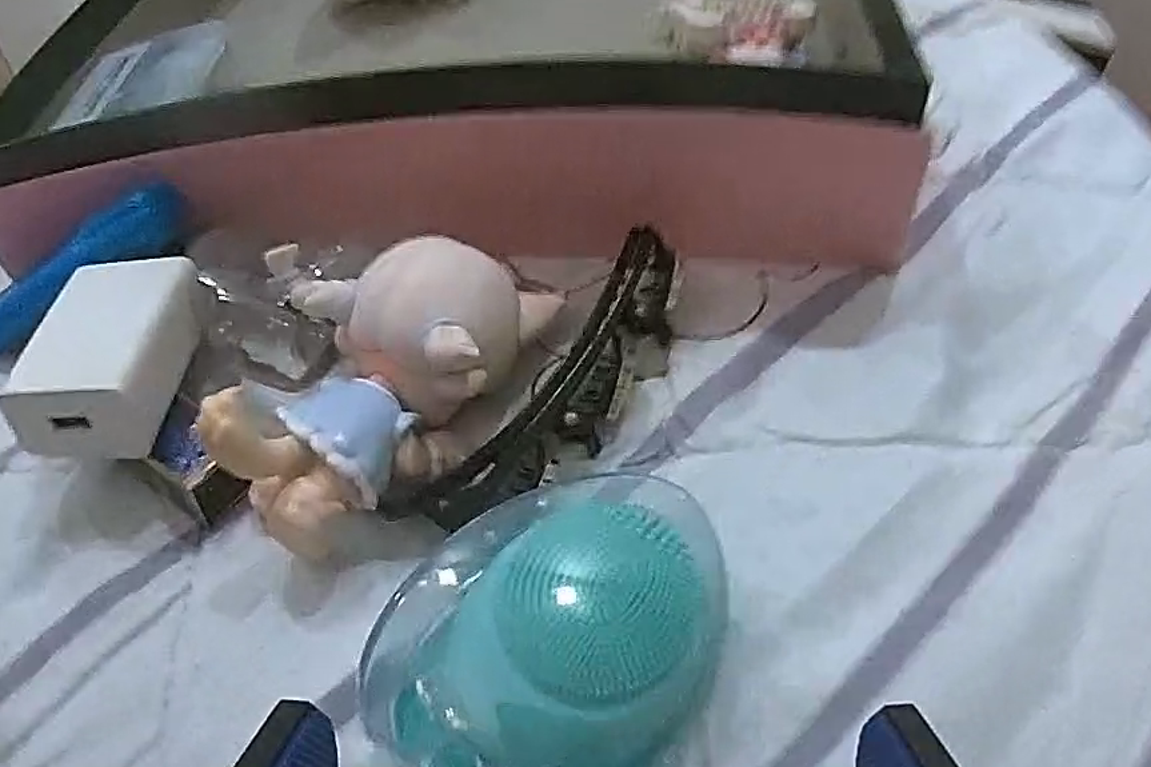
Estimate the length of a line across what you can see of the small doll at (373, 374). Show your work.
Actual size ≈ 7.3 cm
Opposite edges: (261, 518), (471, 249)
Size in pixels = √((471 - 261)² + (518 - 249)²) = 341 px
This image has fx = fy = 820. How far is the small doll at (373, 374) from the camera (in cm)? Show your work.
Distance from the camera = focal length · actual size / size in pixels = 820 · 7.3 / 341 = 17.6 cm
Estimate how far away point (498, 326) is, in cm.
17.2
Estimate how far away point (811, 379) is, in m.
0.184
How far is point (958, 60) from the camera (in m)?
0.250
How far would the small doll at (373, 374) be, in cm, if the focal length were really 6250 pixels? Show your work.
Distance from the camera = focal length · actual size / size in pixels = 6250 · 7.3 / 341 = 133.8 cm
